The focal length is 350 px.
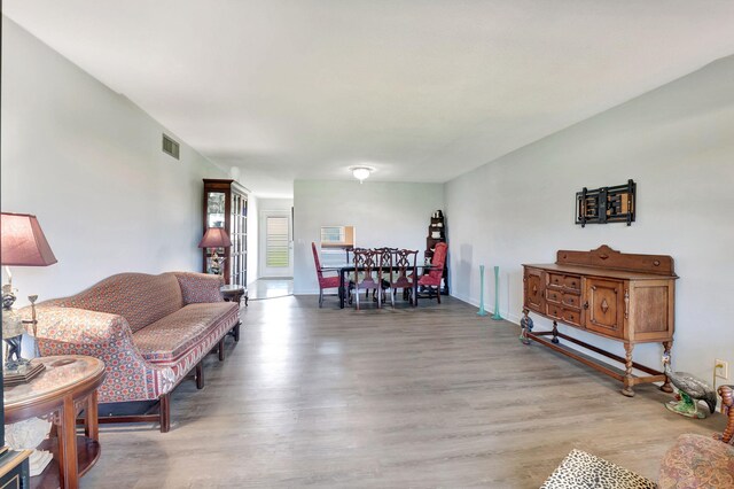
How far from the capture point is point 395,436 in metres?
2.20

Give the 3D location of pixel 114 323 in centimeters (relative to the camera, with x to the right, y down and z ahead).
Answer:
(-149, 46, 206)

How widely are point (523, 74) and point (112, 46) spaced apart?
2864 mm

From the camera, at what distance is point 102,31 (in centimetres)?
214

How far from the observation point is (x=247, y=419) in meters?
2.40

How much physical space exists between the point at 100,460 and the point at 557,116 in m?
4.52

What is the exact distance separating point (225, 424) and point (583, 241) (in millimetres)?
3704

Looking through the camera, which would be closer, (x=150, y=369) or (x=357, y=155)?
(x=150, y=369)

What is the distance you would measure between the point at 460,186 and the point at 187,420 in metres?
5.82

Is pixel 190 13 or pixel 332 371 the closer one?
pixel 190 13

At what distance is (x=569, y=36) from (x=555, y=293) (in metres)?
2.26

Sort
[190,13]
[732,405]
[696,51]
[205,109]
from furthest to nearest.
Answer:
1. [205,109]
2. [696,51]
3. [190,13]
4. [732,405]

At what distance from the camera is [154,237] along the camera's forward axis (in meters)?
3.72

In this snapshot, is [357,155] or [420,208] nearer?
[357,155]

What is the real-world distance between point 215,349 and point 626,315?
383 cm

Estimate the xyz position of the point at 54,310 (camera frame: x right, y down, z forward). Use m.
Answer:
(-1.84, 0.39, 2.05)

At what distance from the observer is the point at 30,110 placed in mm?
2184

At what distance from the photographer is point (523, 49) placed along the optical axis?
2.31 metres

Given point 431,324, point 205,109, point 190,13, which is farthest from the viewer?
point 431,324

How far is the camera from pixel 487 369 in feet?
10.7

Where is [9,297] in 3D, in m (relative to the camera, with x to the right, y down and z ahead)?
(-1.82, 0.27, 1.78)

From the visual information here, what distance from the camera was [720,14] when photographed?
196 cm

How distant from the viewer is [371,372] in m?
3.18
